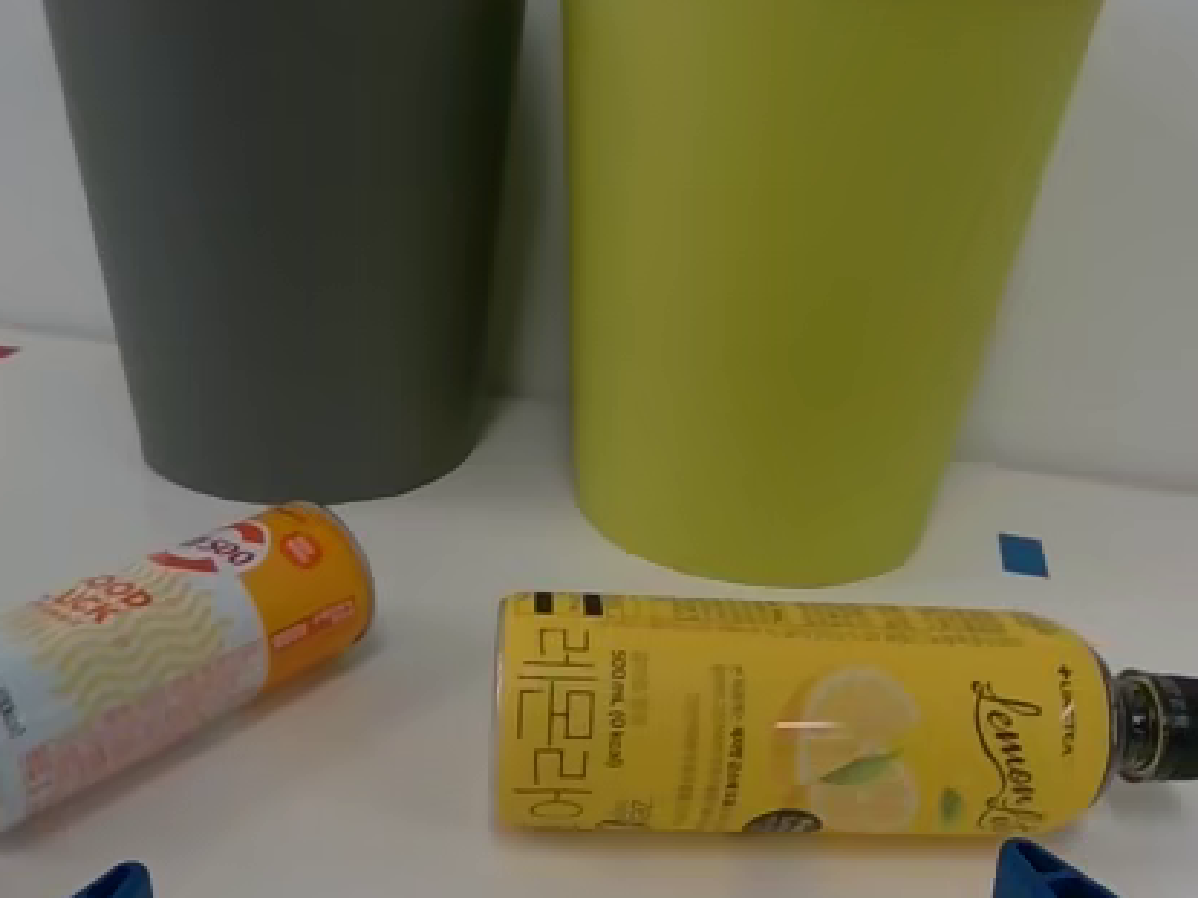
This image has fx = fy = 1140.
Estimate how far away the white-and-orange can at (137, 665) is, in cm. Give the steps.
Physical size ~ 5.4 cm
Edges: (97, 575), (173, 746)
Apparent size = sqrt((173 - 97)**2 + (746 - 575)**2) = 187 px
Depth = focal length * physical size / apparent size = 1140 * 5.4 / 187 = 32.9 cm
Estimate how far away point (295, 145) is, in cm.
41.0
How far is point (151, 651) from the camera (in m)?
0.309
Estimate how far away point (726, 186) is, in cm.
37.8
